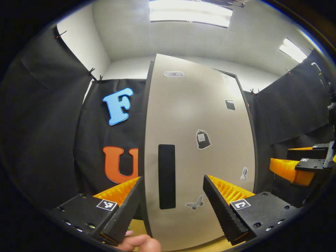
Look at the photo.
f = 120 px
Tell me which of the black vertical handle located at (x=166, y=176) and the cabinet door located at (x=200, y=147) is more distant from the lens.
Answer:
the cabinet door
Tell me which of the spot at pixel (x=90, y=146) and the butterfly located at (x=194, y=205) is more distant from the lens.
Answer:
the spot at pixel (x=90, y=146)
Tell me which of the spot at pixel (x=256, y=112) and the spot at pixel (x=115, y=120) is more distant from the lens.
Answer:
the spot at pixel (x=256, y=112)
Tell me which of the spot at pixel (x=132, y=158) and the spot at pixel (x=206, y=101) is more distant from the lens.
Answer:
the spot at pixel (x=132, y=158)
